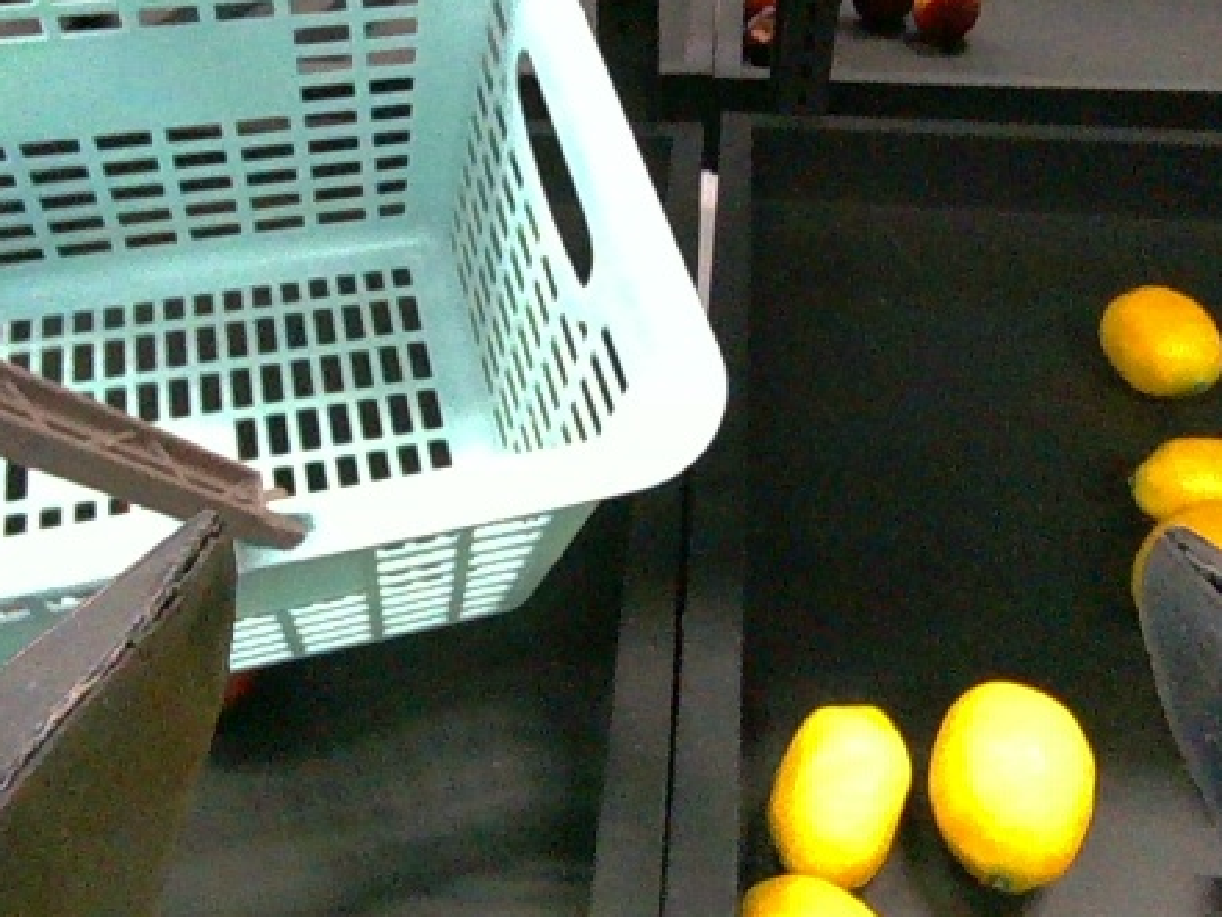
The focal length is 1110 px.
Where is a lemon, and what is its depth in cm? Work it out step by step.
Position in the image: (1012, 763)
Edge pixels: (1011, 682), (1011, 890)
Size in the image = 890 - 682 = 208 px
Actual size ≈ 8.5 cm
Distance = focal length * actual size / size in the image = 1110 * 8.5 / 208 = 45.4 cm
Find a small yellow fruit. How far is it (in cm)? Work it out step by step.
Position in the image: (838, 790)
Edge pixels: (816, 873), (863, 708)
Size in the image = sqrt((863 - 816)^2 + (873 - 708)^2) = 172 px
Actual size ≈ 7.4 cm
Distance = focal length * actual size / size in the image = 1110 * 7.4 / 172 = 47.8 cm
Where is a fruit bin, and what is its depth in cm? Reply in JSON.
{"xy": [203, 126], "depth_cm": 52.2}
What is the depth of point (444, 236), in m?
0.61
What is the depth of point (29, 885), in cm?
7.0
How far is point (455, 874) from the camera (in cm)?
46.5
